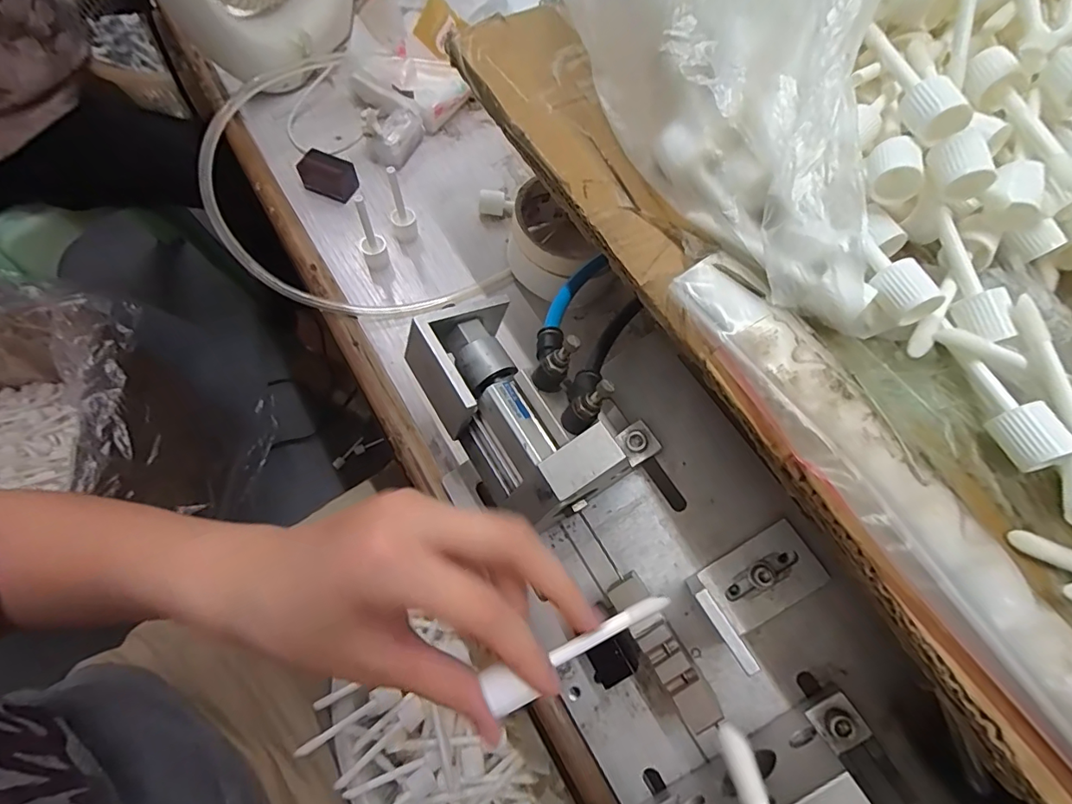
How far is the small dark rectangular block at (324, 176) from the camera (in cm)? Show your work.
Endpoints: (296, 164), (358, 188)
Real size ≈ 5.5 cm
Size in the image = √((358 - 296)² + (188 - 164)²) = 66 px
Focal length ≈ 500 px
Distance = focal length · real size / size in the image = 500 · 5.5 / 66 = 41.7 cm
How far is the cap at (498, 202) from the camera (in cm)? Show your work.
Endpoints: (478, 203), (514, 203)
Real size ≈ 2.9 cm
Size in the image = 514 - 478 = 36 px
Distance = focal length · real size / size in the image = 500 · 2.9 / 36 = 40.3 cm
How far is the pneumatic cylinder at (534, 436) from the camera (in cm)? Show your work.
Endpoints: (418, 316), (552, 523)
Real size ≈ 12.7 cm
Size in the image = √((552 - 418)² + (523 - 316)²) = 247 px
Distance = focal length · real size / size in the image = 500 · 12.7 / 247 = 25.7 cm
